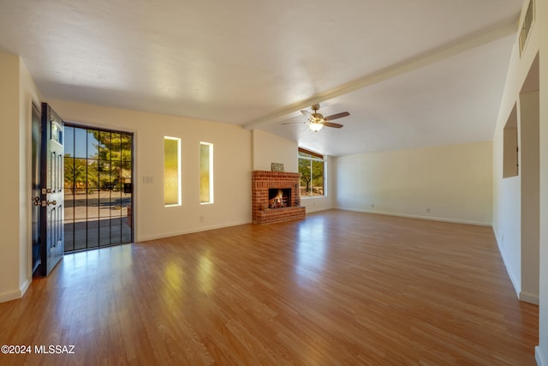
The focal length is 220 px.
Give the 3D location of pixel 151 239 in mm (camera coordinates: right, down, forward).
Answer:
(-2397, 1102, 4203)

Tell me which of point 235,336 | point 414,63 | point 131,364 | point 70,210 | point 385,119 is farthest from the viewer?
point 70,210

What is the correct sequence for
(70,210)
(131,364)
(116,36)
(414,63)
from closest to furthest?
(131,364) → (116,36) → (414,63) → (70,210)

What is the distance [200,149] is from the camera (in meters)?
5.07

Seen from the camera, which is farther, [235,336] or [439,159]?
[439,159]

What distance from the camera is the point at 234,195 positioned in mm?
5547

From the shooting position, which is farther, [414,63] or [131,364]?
[414,63]

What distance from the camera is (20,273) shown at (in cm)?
217

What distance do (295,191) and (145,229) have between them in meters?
4.31

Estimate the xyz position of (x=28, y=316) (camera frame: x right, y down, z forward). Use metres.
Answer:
(-2.08, 1.13, 1.83)

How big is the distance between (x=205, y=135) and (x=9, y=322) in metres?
3.97

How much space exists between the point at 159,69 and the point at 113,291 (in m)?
2.56

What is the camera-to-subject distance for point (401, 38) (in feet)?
7.10

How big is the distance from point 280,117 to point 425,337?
13.3 ft

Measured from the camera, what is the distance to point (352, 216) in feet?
22.7

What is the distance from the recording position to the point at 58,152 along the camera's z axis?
305cm

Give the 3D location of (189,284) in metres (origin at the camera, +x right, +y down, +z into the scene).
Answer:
(-0.93, 1.12, 2.39)

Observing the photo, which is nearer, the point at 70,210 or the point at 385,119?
the point at 385,119

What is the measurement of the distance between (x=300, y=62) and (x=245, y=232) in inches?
136

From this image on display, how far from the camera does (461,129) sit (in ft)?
16.1

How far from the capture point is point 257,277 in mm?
2549

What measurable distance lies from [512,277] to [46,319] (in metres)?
4.60

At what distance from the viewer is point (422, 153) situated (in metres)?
6.53
